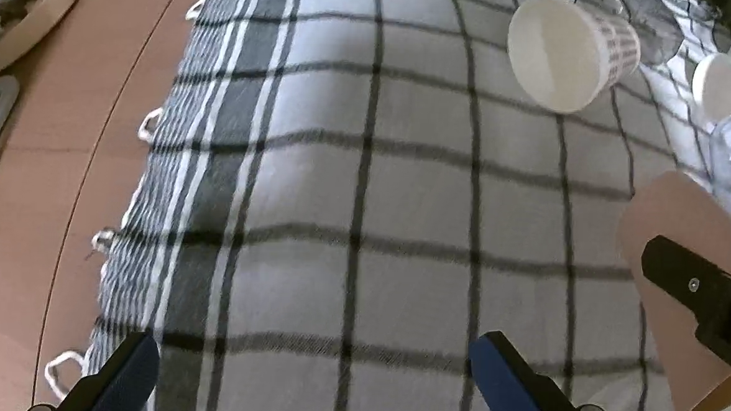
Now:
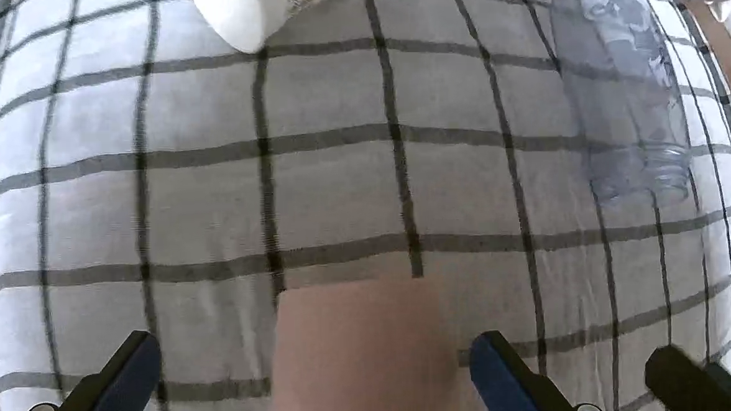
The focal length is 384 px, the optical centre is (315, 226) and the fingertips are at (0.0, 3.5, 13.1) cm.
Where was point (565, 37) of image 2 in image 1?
[718, 160]
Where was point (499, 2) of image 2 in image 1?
[678, 123]
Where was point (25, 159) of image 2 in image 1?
[341, 120]
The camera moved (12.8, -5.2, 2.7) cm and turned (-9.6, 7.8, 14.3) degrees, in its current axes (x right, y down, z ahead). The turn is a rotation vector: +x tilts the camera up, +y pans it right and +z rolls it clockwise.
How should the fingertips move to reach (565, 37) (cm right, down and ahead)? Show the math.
In image 1: (718, 160)
Lens distortion: too large to triangulate
Depth by eye: about 15.6 cm
Right of the camera: about 13.6 cm
Down from the camera: about -10.2 cm
Offset = (right, down, depth) - fingertips = (13.6, -10.2, 15.6) - (0.0, 3.5, 13.1) = (13.6, -13.7, 2.5) cm
Would the fingertips close on that exact spot? no
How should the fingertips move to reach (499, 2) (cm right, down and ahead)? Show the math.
In image 1: (678, 123)
Lens distortion: too large to triangulate
Depth by eye: about 18.8 cm
Right of the camera: about 11.4 cm
Down from the camera: about -13.9 cm
Offset = (right, down, depth) - fingertips = (11.4, -13.9, 18.8) - (0.0, 3.5, 13.1) = (11.4, -17.4, 5.7) cm
Would the fingertips close on that exact spot? no
